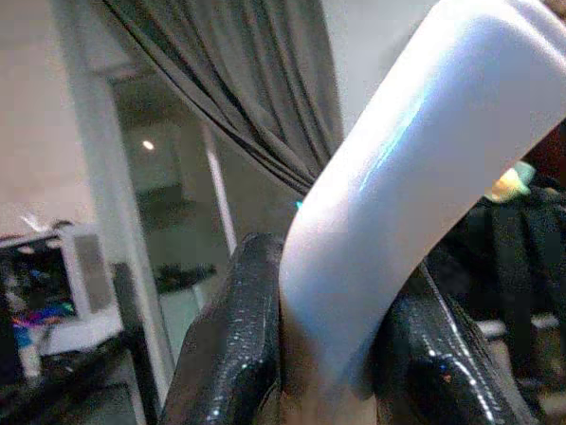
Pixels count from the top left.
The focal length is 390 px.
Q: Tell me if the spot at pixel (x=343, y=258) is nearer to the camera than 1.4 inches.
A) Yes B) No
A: B) No
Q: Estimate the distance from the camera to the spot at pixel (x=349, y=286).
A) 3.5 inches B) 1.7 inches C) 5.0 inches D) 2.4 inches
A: D) 2.4 inches
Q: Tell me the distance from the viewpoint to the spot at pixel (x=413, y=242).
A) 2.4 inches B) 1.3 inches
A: A) 2.4 inches
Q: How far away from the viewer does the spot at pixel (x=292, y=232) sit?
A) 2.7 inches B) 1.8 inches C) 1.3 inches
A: A) 2.7 inches
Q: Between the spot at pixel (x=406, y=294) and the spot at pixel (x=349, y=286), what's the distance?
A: 0.4 inches.
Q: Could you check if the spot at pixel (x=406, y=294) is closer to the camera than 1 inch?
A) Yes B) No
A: B) No
